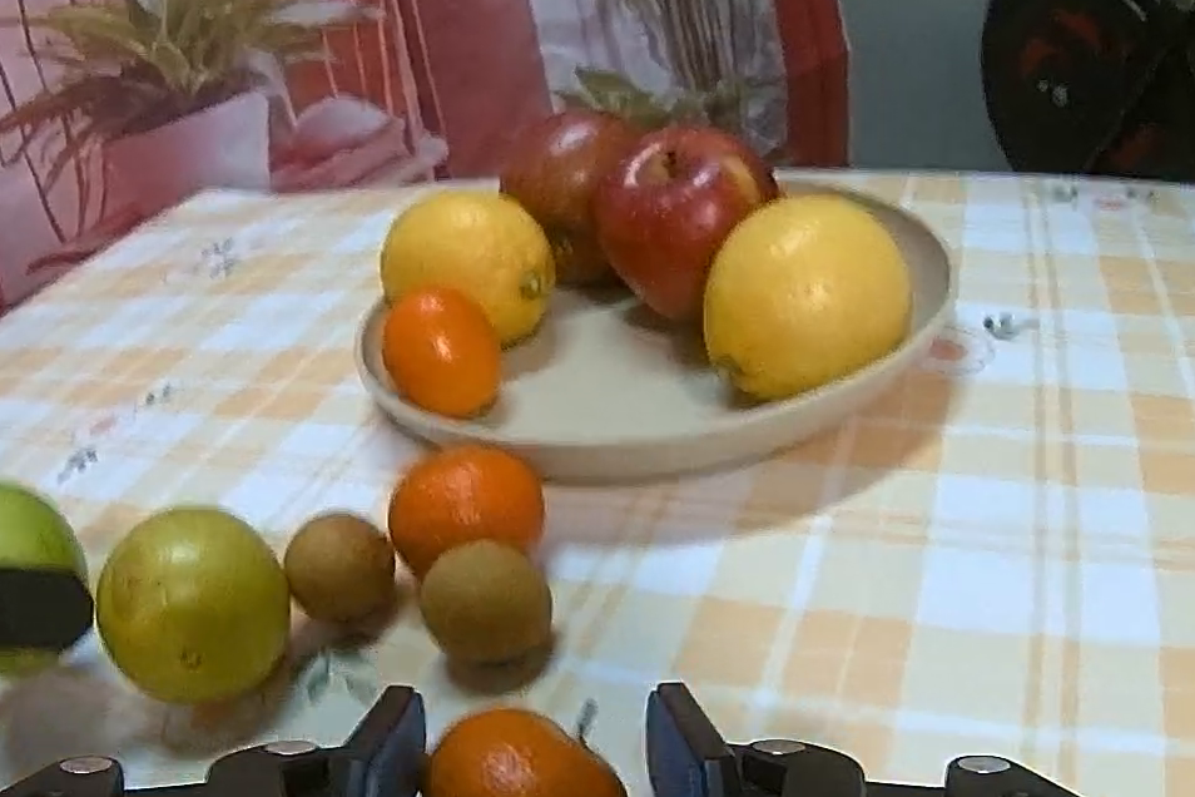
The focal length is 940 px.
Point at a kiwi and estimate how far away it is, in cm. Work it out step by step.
Pixel: (485, 597)
Edge pixels: (427, 627), (544, 580)
Size in the image = √((544 - 427)² + (627 - 580)²) = 126 px
Actual size ≈ 2.7 cm
Depth = focal length × actual size / size in the image = 940 × 2.7 / 126 = 20.1 cm
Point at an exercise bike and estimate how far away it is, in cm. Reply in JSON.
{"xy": [1111, 31], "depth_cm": 95.7}
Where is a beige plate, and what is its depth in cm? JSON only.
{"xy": [610, 394], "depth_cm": 28.4}
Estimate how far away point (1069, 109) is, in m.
1.108
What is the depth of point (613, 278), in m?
0.339
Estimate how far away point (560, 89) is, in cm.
82.4
